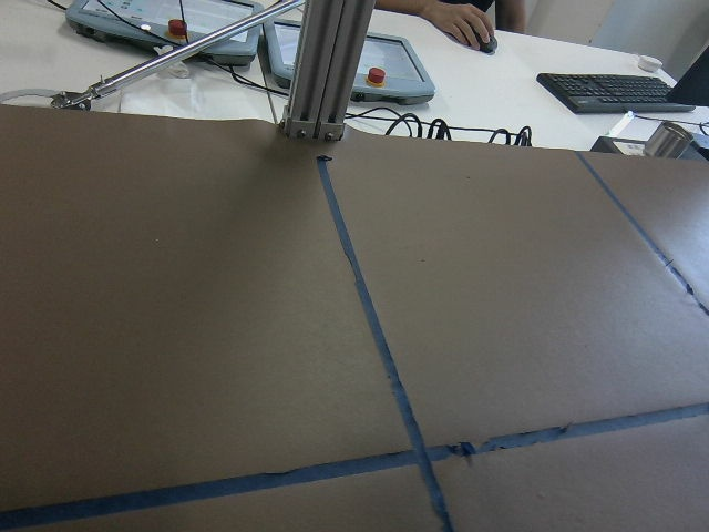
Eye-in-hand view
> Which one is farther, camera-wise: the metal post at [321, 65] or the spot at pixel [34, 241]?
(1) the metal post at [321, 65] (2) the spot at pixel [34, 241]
(1) the metal post at [321, 65]
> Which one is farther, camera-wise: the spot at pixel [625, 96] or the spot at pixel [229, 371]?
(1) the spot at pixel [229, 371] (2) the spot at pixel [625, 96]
(2) the spot at pixel [625, 96]
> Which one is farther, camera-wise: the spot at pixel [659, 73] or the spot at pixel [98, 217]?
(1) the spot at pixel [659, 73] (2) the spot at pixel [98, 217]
(1) the spot at pixel [659, 73]
